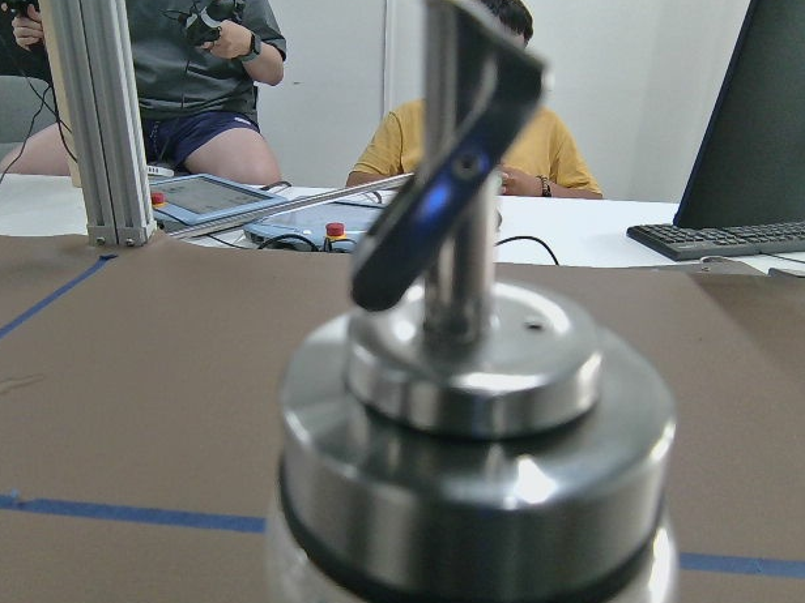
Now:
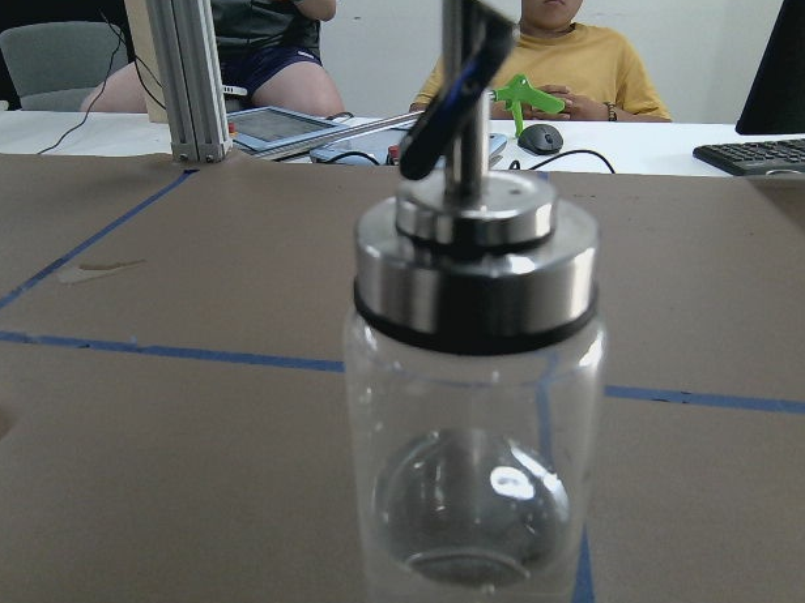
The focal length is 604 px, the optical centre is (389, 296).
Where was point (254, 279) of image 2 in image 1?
[169, 401]
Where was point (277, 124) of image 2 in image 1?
[210, 194]
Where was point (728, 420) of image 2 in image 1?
[710, 590]
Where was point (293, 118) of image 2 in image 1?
[227, 187]
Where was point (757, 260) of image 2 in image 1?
[711, 372]
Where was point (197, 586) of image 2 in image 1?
out of view
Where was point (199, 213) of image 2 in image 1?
[112, 311]
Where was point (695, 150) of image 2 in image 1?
[629, 230]
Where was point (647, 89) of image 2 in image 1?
[578, 164]
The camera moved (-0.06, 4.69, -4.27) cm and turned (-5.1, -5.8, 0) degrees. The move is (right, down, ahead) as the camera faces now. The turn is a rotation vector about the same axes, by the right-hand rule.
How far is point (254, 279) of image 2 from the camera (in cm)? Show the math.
Match in image 1: (169, 401)
Lens distortion: small
Corrected for the turn = (169, 401) rotated by (5.1, 5.8, 0) degrees = (238, 344)
Shift in y = 344 - 279 = 65 px
Pixels from centre = 344 - 296 = 48 px
Depth = (focal length × move down - pixels from centre × move ahead) / shift = (604 × 4.69 - 48 × (-4.27)) / 65 = (2832.76 - (-204.96)) / 65 = 3037.72 / 65 = 46.7 cm
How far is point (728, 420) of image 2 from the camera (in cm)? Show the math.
Match in image 1: (710, 590)
Lens distortion: small
Corrected for the turn = (710, 590) rotated by (5.1, 5.8, 0) degrees = (778, 541)
Shift in y = 541 - 420 = 121 px
Pixels from centre = 541 - 296 = 245 px
Depth = (focal length × move down - pixels from centre × move ahead) / shift = (604 × 4.69 - 245 × (-4.27)) / 121 = (2832.76 - (-1046.15)) / 121 = 3878.91 / 121 = 32.1 cm
